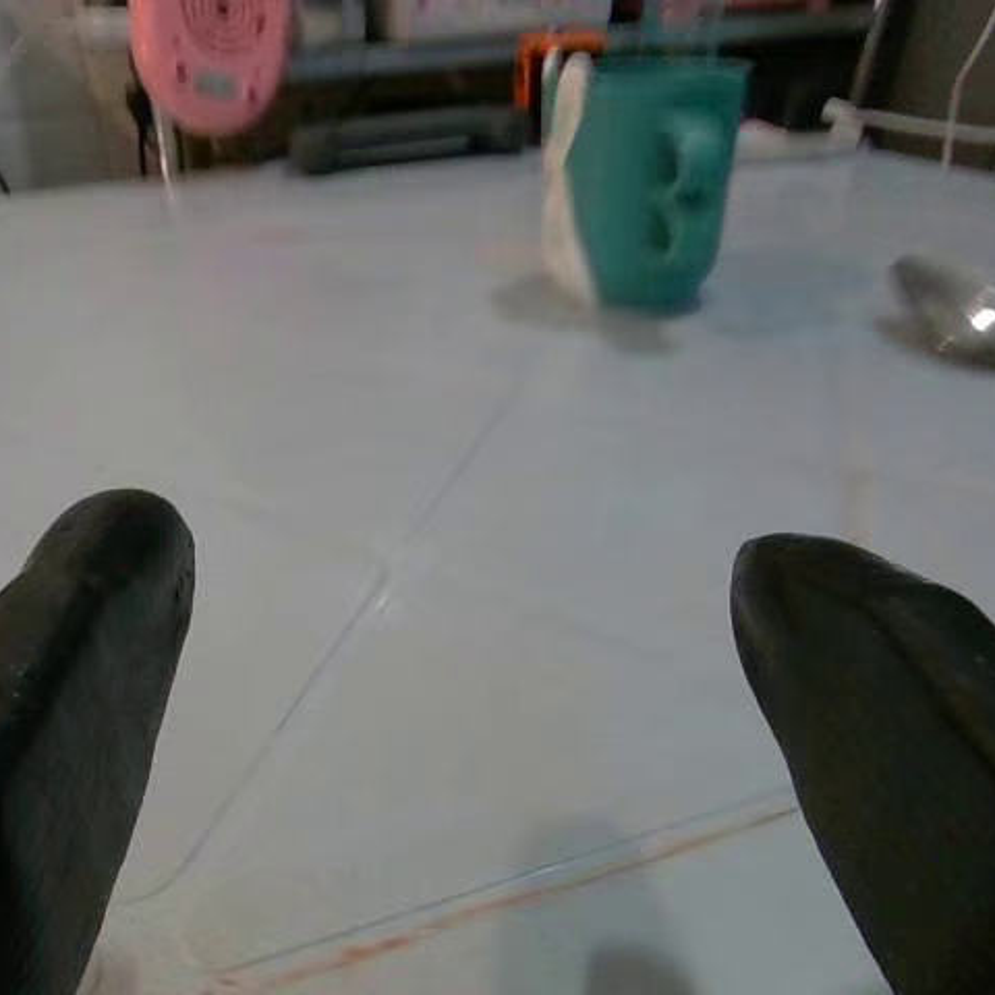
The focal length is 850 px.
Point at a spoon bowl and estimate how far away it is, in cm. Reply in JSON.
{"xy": [962, 316], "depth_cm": 30.7}
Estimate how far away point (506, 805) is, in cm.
15.5
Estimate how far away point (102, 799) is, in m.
0.07
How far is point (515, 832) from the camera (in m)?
0.15
